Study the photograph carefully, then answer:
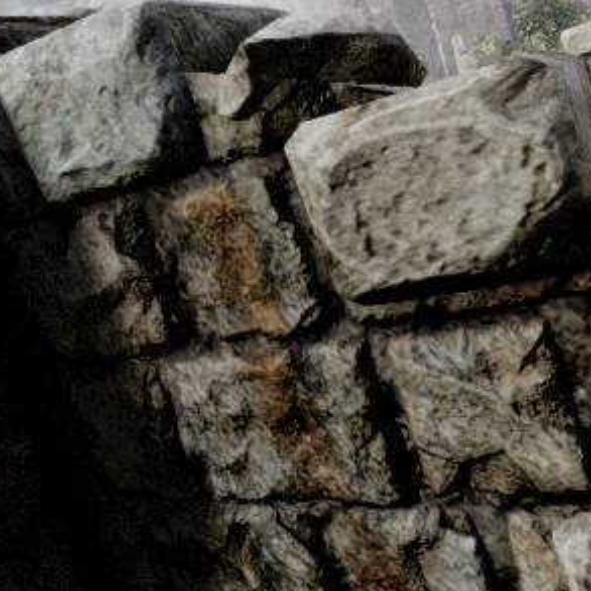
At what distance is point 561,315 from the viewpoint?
1.38 metres

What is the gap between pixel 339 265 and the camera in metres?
1.55

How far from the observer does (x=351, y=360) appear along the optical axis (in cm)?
167

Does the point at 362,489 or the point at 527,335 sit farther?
the point at 362,489

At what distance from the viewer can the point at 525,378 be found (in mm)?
1481

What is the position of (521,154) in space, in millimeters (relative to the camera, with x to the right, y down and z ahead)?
(452, -282, 1238)

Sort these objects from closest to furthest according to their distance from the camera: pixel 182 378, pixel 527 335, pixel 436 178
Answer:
pixel 436 178 < pixel 527 335 < pixel 182 378

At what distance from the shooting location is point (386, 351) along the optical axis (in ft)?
5.31

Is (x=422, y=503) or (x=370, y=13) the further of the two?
(x=422, y=503)

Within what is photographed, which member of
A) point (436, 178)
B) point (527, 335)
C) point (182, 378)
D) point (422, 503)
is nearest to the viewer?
point (436, 178)

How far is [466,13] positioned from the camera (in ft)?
171

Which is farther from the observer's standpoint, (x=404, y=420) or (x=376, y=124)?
(x=404, y=420)

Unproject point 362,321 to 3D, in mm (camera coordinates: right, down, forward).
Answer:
(165, 53, 1616)

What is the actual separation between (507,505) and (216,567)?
0.98 m

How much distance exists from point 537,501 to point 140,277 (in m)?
1.17

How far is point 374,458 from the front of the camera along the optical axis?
1.76 m

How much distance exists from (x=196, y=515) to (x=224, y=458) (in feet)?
0.84

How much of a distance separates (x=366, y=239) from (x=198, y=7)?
2.60 feet

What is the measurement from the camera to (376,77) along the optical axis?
56.4 inches

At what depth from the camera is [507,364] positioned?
1.49 meters

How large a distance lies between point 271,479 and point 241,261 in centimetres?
64

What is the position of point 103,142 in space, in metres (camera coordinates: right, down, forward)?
(-0.51, -0.42, 1.71)

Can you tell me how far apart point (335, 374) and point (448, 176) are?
0.62 metres
